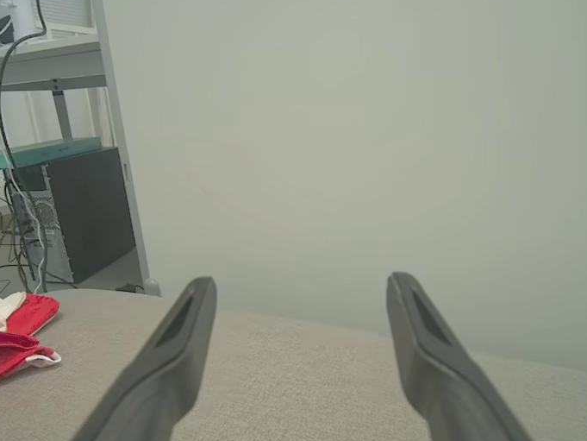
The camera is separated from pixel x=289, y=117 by 0.72 m.
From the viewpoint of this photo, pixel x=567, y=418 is 0.31 m away.
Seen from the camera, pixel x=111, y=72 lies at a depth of 0.85 m.
